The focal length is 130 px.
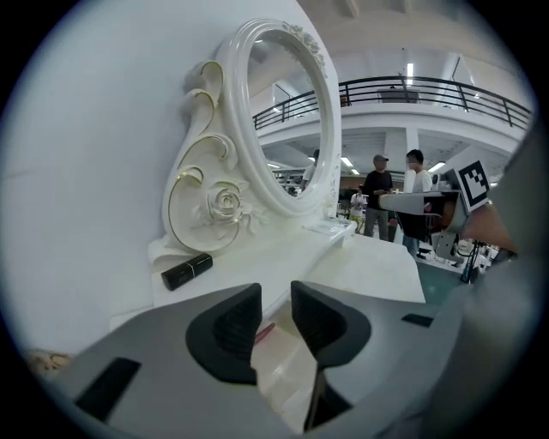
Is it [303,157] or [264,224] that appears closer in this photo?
[264,224]

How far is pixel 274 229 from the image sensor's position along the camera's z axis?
12.55 inches

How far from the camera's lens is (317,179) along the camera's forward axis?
19.48 inches

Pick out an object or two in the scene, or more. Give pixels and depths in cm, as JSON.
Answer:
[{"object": "lipstick", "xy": [186, 272], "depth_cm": 14.1}]

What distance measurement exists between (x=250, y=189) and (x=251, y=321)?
0.679 ft

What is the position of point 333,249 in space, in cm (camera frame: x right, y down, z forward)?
(24.0, 12.8, 48.1)

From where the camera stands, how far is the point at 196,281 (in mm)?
149

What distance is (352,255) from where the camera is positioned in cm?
42.6

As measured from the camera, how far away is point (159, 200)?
0.151 metres

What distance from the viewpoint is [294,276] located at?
0.180 metres

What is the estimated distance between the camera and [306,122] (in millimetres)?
2703

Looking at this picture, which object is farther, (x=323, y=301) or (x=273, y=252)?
(x=273, y=252)

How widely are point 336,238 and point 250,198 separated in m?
0.279

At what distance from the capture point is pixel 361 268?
34.3cm

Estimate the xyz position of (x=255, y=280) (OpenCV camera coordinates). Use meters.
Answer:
(-0.025, 0.089, 0.168)

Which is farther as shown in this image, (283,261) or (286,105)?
(286,105)

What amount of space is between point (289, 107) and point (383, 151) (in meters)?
3.119

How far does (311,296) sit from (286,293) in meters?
0.088
